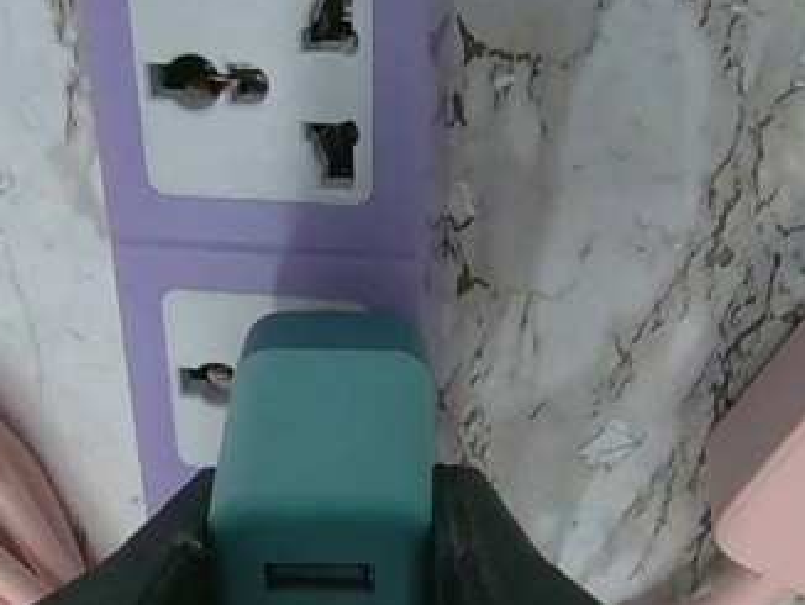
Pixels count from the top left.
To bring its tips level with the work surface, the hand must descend 56 millimetres.
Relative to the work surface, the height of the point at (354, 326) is 44 millimetres.
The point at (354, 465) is 75 millimetres above the work surface.
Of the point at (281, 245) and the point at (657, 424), the point at (281, 245) is higher.
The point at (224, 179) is 39 millimetres above the work surface.
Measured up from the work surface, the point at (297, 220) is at 38 millimetres.
